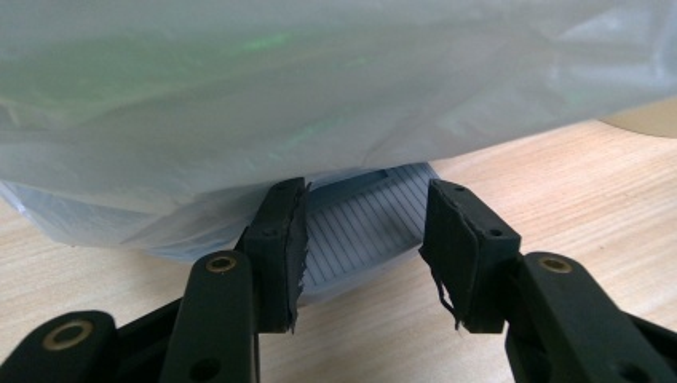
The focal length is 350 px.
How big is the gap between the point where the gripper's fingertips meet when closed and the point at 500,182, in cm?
10.0

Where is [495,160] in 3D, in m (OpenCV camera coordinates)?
(0.087, -0.017, 0.188)

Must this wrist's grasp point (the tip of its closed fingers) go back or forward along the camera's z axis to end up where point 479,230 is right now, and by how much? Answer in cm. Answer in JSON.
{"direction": "back", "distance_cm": 3.9}

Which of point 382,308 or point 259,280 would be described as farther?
point 382,308

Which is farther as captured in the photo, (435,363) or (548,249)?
(548,249)

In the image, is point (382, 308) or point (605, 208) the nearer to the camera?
point (382, 308)

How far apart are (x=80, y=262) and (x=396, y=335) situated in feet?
0.45

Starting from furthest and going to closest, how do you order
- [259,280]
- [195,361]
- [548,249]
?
[548,249], [259,280], [195,361]

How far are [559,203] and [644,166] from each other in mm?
70

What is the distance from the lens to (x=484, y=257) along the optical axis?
72 millimetres

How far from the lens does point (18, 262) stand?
144mm

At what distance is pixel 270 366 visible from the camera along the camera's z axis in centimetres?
12.1

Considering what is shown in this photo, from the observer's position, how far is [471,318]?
7.7 centimetres

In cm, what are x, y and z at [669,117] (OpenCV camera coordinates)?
(19.2, -4.2, 19.8)

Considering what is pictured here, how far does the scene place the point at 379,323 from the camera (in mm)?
132

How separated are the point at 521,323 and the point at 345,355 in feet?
0.24

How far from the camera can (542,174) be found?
7.30 inches

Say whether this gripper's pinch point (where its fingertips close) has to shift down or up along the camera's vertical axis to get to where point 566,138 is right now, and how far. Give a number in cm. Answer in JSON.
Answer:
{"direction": "up", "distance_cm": 3.8}

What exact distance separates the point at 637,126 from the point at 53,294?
0.32m

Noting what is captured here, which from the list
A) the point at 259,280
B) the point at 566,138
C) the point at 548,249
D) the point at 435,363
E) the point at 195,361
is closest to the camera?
the point at 195,361

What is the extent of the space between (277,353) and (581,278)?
100 mm

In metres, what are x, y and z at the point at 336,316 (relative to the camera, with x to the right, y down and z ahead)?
(0.000, 0.048, 0.133)

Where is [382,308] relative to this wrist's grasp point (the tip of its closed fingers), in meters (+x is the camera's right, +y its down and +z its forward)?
(0.007, 0.040, 0.023)

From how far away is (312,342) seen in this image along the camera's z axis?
0.13m

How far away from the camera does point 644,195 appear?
18.5 cm

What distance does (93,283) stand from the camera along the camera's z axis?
0.14 metres

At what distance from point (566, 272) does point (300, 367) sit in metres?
0.09
